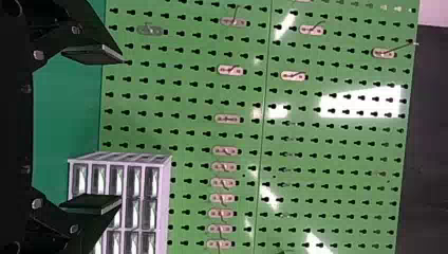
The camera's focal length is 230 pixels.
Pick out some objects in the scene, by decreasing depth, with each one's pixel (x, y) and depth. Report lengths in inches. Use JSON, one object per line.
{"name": "green pegboard", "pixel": [282, 128], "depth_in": 28.0}
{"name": "white drawer organizer", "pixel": [143, 180], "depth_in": 20.8}

